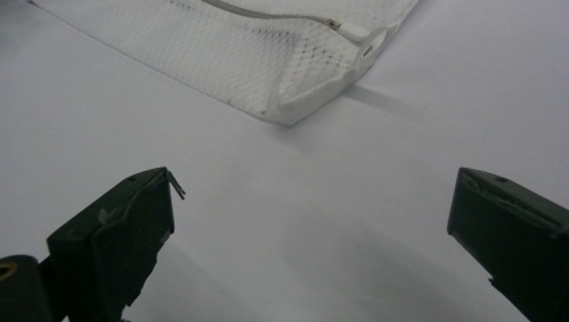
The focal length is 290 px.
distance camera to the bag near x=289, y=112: 17 cm.
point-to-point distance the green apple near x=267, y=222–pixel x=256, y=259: Green apple not found.
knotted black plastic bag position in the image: Not in this picture.
